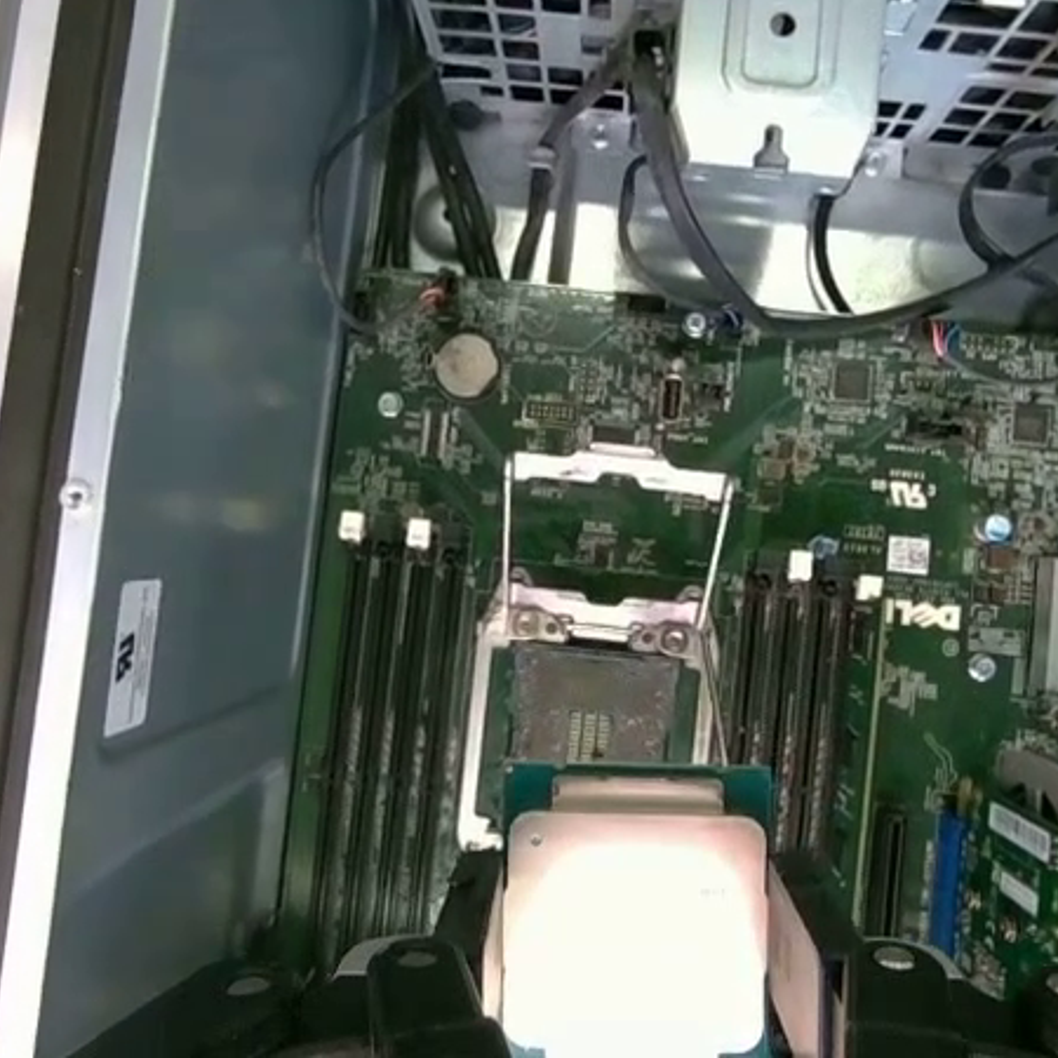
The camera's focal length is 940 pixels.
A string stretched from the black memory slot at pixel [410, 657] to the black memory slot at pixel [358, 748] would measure 0.03 m.
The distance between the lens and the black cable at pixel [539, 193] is 0.32 m.
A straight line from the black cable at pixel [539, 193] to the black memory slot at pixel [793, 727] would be 0.19 m long.
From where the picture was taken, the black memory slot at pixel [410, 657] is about 0.29 m away.
